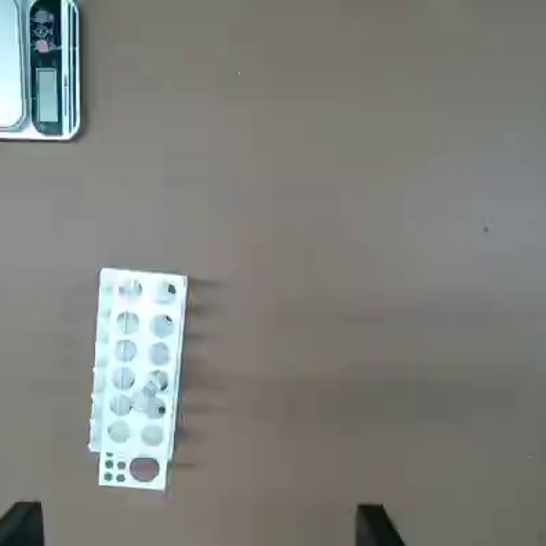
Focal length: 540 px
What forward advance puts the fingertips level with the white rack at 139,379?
Around 378 mm to go.
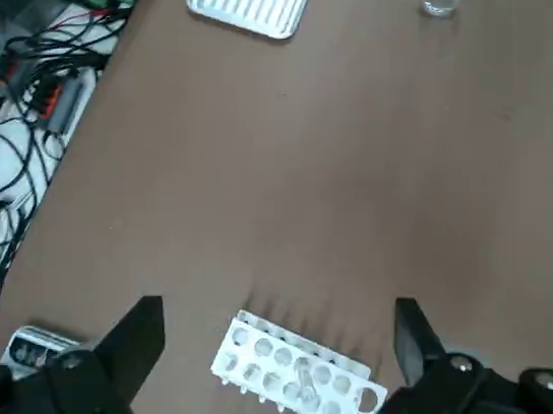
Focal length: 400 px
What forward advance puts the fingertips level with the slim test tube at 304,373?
Around 321 mm to go.
